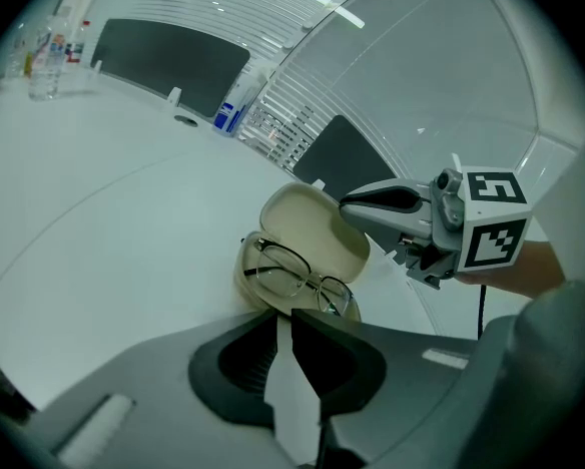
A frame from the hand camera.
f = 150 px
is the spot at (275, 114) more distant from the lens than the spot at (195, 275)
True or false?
true
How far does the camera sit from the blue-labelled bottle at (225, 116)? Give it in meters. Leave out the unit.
0.34
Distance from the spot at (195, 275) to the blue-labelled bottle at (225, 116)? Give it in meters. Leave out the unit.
0.45
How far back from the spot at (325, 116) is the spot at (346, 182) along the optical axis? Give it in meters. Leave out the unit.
0.11
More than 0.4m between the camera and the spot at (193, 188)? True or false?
false
